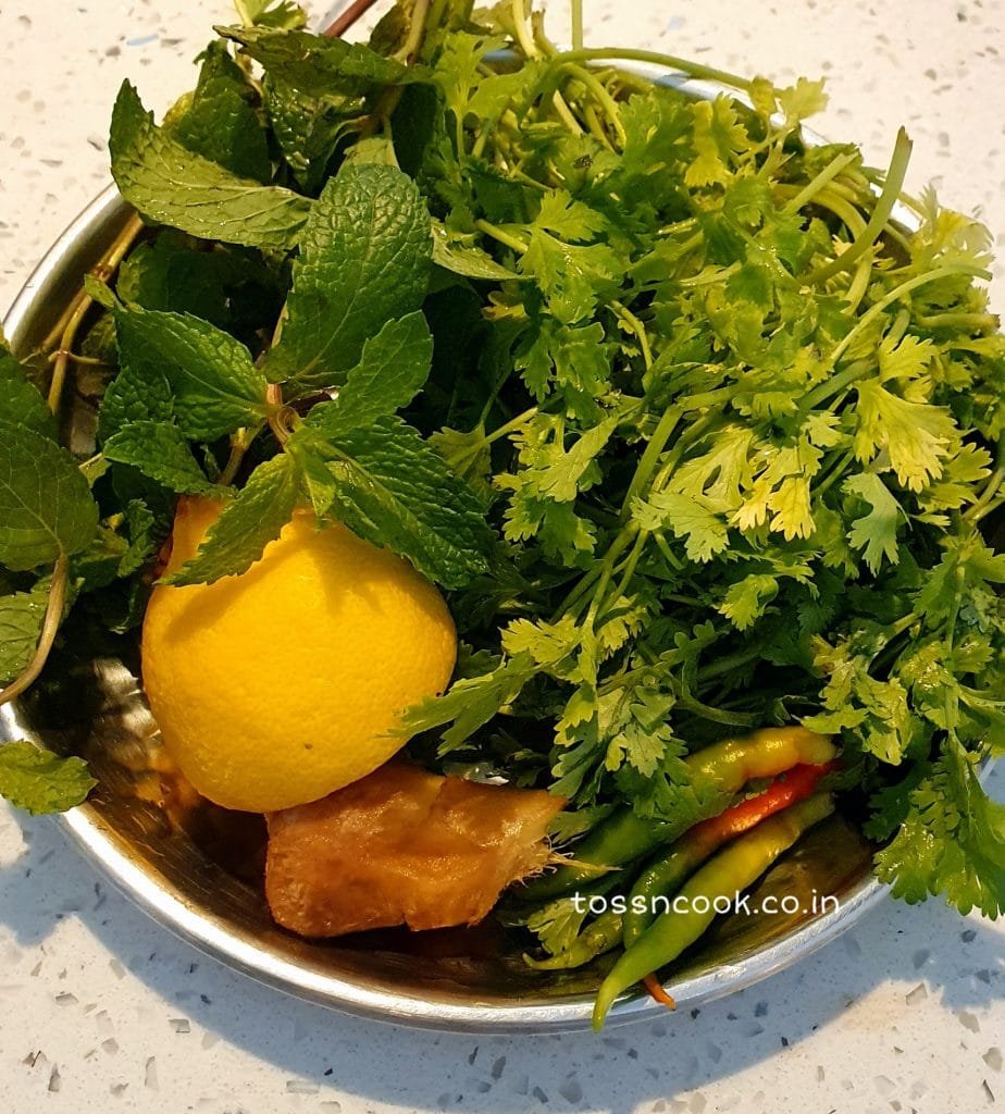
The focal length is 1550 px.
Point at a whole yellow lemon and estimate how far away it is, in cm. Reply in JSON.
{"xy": [289, 663], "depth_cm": 29.5}
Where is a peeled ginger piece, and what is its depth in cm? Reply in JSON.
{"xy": [404, 852], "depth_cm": 32.2}
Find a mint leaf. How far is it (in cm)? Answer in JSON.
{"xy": [352, 273], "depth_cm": 28.8}
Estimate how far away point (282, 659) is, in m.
0.294
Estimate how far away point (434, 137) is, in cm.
31.4
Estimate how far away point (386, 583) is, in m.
0.306
